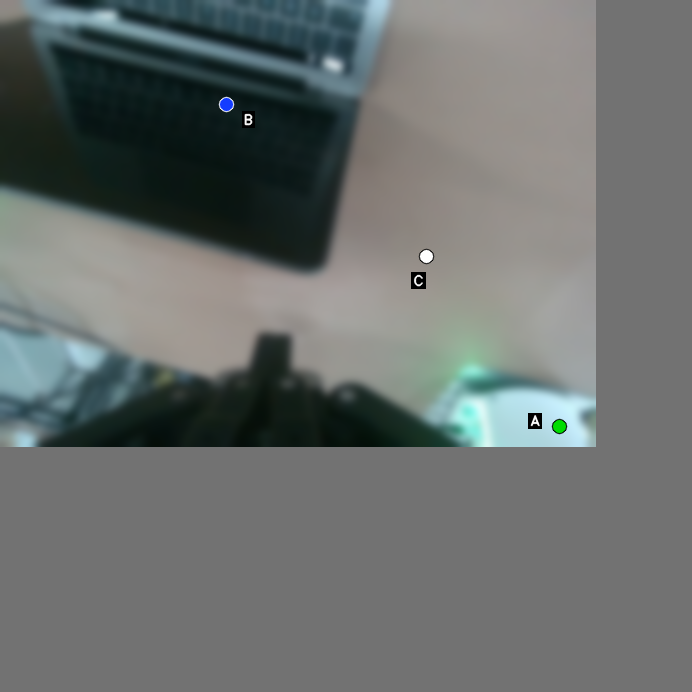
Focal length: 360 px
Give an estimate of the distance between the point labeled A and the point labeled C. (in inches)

12.1

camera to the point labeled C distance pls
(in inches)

15.7

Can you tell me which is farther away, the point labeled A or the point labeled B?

point labeled A

